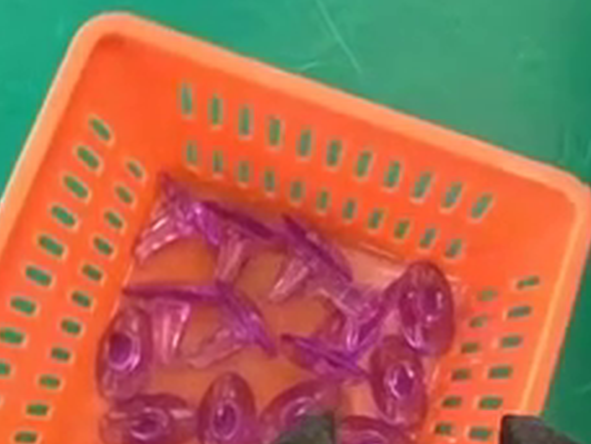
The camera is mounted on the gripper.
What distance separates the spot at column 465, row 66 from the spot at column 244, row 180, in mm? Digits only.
73

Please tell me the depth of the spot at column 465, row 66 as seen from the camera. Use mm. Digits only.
240

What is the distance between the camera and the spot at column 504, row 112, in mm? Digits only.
237

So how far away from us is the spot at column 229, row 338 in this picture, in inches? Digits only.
8.5

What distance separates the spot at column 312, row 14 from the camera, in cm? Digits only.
24.3

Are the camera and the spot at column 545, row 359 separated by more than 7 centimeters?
Yes

